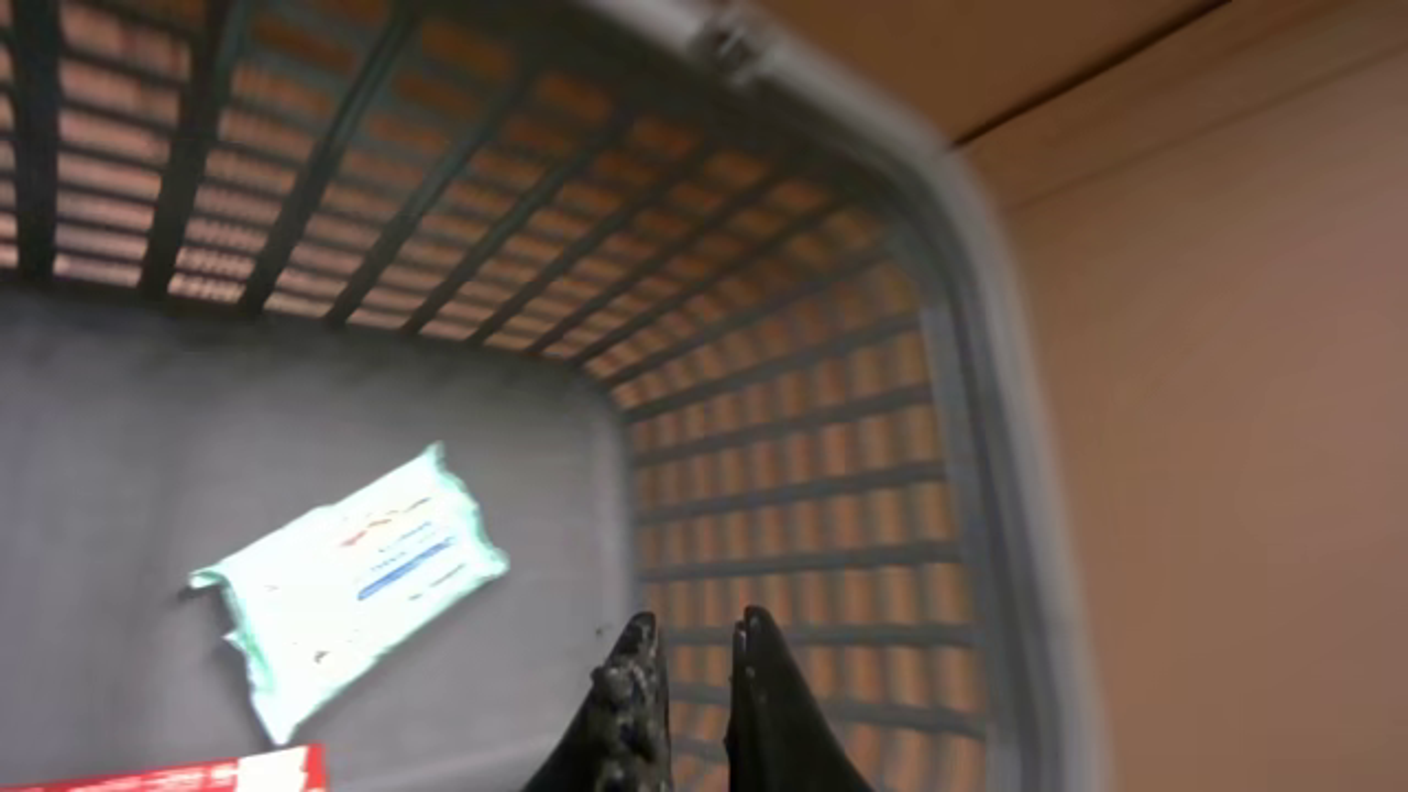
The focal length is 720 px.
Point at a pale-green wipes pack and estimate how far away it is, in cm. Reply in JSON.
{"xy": [339, 584], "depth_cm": 33.6}
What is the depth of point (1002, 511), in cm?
29.1
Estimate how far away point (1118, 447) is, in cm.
52.6
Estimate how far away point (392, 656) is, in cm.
34.3
